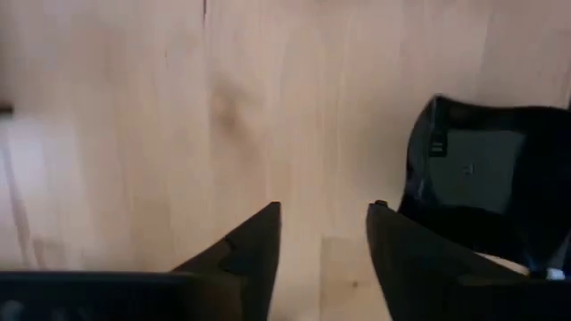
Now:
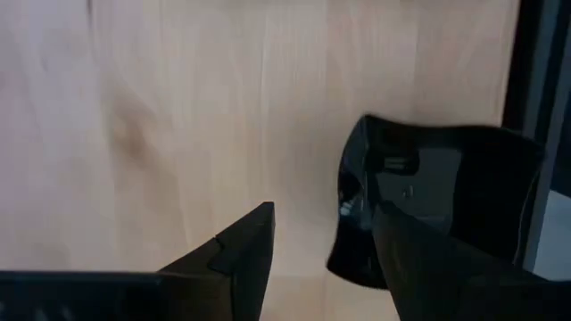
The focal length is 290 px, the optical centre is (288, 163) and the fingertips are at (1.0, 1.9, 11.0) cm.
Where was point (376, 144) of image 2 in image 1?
[443, 124]
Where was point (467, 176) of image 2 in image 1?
[526, 156]
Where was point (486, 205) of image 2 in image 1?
[544, 186]
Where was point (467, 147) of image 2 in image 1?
[532, 129]
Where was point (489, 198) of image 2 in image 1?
[548, 179]
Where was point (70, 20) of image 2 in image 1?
[188, 19]
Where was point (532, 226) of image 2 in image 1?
out of view
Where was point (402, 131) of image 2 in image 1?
[467, 111]
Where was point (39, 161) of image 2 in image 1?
[153, 133]
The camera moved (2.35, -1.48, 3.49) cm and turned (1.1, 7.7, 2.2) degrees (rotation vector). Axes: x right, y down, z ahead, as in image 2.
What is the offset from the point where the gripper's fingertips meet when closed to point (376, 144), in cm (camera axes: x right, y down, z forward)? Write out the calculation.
Match in image 1: (443, 124)
Lens distortion: small
Without the rotation = (443, 124) rotated by (-1.1, -7.7, -2.2) degrees = (394, 127)
Disparity in x = 394 - 376 = 18 px
Pixels from centre = 394 - 288 = 106 px
Depth = (focal length × move right - pixels from centre × move ahead) / disparity = (290 × 2.35 - 106 × 3.49) / 18 = (681.5 - 369.94) / 18 = 311.56 / 18 = 17.3 cm
Right of the camera = (x - centre x) × depth / focal length = (376 - 288) × 17.3 / 290 = 5.2 cm
Down from the camera = (y - centre y) × depth / focal length = (144 - 163) × 17.3 / 290 = -1.1 cm
Offset = (right, down, depth) - fingertips = (5.2, -1.1, 17.3) - (1.0, 1.9, 11.0) = (4.2, -3.0, 6.3) cm
Between the fingers? no
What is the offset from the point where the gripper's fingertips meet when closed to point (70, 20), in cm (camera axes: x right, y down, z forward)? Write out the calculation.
Match in image 1: (188, 19)
Lens distortion: small
Without the rotation = (188, 19) rotated by (-1.1, -7.7, -2.2) degrees = (137, 22)
Disparity in x = 137 - 70 = 67 px
Pixels from centre = 137 - 288 = -151 px
Depth = (focal length × move right - pixels from centre × move ahead) / disparity = (290 × 2.35 - (-151) × 3.49) / 67 = (681.5 - (-526.99)) / 67 = 1208.49 / 67 = 18.0 cm
Right of the camera ≈ -13.7 cm
Down from the camera ≈ -9.0 cm
Offset = (right, down, depth) - fingertips = (-13.7, -9.0, 18.0) - (1.0, 1.9, 11.0) = (-14.7, -10.9, 7.0) cm
Between the fingers? no
